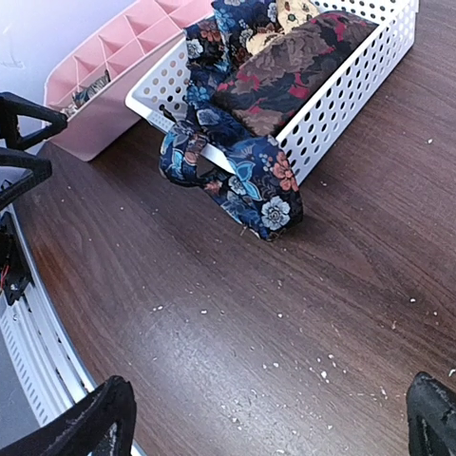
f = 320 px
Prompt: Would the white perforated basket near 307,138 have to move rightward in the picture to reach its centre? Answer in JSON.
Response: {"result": "no"}

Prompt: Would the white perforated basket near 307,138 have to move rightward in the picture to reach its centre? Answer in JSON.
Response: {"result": "no"}

